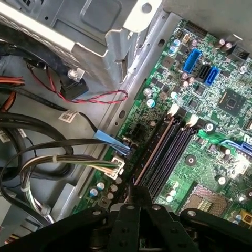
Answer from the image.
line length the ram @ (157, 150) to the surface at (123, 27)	15.5 centimetres
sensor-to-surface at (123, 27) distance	6.6 centimetres
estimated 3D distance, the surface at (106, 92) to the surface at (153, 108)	5.3 centimetres
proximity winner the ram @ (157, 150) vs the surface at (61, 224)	the surface at (61, 224)
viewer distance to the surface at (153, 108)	21.0 centimetres
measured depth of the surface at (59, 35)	7.6 centimetres
